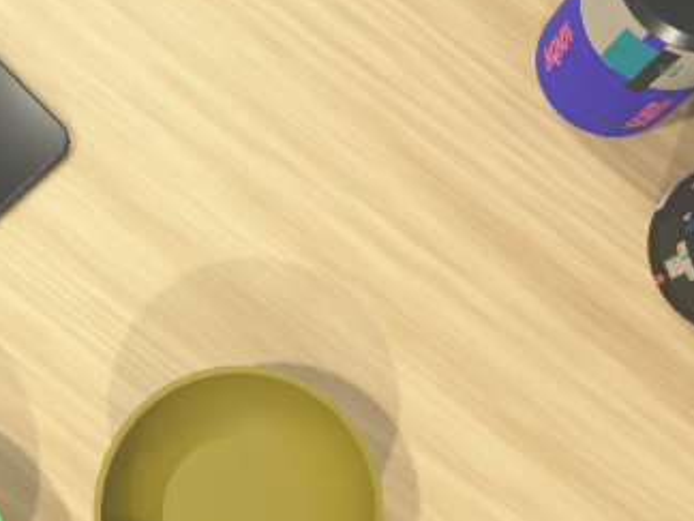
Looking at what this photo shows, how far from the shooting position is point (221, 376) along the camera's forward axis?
54.6 cm

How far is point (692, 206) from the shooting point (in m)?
0.553

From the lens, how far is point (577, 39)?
0.554m

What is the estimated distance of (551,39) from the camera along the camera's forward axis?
0.588 m

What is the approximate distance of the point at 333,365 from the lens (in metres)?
0.584

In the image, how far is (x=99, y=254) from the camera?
1.906 ft

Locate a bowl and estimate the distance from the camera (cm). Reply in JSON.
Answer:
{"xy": [238, 513], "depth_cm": 56.5}

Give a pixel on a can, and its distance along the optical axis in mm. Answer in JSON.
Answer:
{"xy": [665, 7], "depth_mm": 497}

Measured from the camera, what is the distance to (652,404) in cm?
59.7
